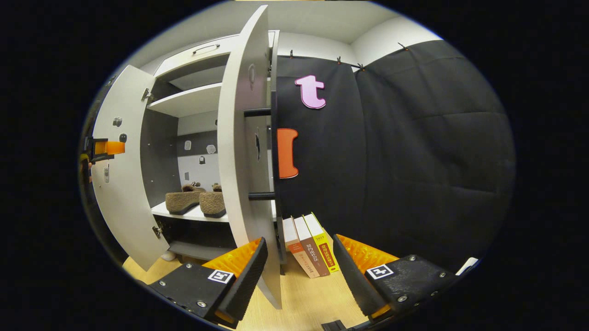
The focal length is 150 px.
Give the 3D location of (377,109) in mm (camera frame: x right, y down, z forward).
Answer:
(556, -459, 804)

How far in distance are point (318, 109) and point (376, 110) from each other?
15.89 inches

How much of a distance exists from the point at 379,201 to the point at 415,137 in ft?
1.653

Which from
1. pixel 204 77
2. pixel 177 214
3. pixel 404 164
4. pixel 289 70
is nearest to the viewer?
pixel 177 214

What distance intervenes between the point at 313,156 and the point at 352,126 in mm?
361

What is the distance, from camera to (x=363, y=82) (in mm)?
873

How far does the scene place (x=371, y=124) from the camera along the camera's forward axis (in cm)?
88.0

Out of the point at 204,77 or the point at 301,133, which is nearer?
the point at 204,77

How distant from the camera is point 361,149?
90.6cm

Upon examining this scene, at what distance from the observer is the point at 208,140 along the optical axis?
2.049 feet

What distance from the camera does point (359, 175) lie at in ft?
2.998

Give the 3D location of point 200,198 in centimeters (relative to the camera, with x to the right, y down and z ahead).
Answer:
(-28.0, 9.9, 36.4)

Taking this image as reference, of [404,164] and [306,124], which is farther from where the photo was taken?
[306,124]

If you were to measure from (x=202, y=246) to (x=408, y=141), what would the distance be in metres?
1.166

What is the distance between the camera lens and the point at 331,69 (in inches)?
33.99

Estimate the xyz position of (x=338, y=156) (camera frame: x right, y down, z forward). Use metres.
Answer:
(0.275, -0.093, 0.893)

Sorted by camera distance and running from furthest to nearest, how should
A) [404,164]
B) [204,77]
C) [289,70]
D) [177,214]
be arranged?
1. [289,70]
2. [404,164]
3. [204,77]
4. [177,214]

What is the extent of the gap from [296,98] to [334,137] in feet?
1.242

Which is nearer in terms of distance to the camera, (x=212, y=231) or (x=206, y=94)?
(x=206, y=94)

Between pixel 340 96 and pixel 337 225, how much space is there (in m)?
1.030

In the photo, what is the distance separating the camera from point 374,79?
777mm

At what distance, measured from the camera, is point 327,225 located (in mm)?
920

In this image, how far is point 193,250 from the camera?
1.302 ft
